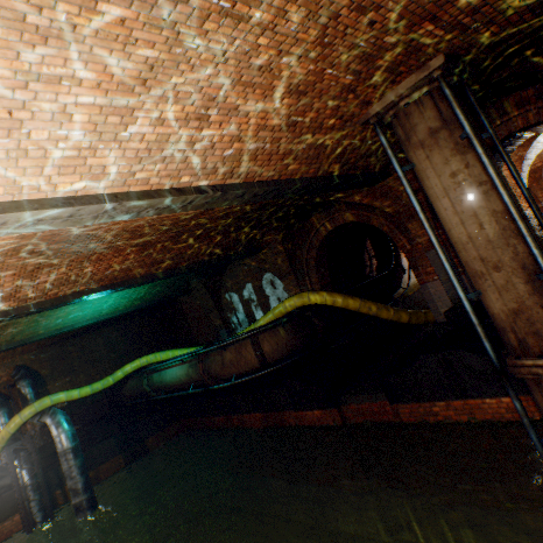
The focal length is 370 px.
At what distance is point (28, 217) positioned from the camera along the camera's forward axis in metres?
3.64

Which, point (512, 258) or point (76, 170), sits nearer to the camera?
point (76, 170)

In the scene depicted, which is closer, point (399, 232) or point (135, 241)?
point (135, 241)

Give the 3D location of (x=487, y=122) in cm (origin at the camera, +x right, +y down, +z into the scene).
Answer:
(334, -235, 600)

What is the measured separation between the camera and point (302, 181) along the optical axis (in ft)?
22.3

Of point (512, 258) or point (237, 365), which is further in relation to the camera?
point (237, 365)

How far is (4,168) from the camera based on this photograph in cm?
310

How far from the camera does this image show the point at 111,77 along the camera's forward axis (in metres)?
2.88

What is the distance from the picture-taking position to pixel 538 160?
65.7 ft

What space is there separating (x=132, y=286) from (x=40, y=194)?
243 inches

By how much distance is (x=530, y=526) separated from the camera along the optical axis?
810 cm

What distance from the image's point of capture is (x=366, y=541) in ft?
35.6

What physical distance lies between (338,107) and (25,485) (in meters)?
14.4

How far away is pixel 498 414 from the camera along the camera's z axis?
7970 millimetres

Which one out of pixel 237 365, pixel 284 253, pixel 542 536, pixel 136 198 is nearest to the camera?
pixel 136 198

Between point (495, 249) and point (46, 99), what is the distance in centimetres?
570

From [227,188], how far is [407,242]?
21.8 feet

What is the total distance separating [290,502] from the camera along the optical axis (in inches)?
512

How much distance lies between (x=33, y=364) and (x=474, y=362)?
16.4 metres

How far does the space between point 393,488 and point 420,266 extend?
18.9 feet

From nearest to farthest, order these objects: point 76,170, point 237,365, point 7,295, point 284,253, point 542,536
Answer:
point 76,170 → point 7,295 → point 542,536 → point 237,365 → point 284,253

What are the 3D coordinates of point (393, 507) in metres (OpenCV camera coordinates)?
(3.08, 6.04, 10.47)

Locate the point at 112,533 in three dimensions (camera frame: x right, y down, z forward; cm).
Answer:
(-590, 953, 1392)
